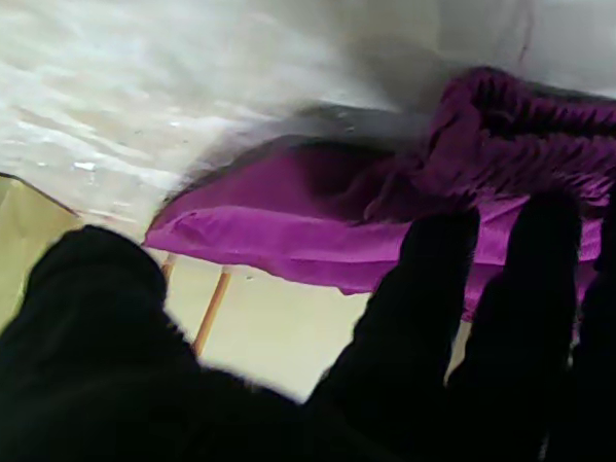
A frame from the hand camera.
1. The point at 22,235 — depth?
35.8 centimeters
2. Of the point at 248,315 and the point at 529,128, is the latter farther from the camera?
No
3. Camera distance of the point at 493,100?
10.0 centimeters
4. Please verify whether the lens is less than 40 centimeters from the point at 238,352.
No
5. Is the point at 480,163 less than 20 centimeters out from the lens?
Yes
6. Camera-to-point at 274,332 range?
74.8 centimeters
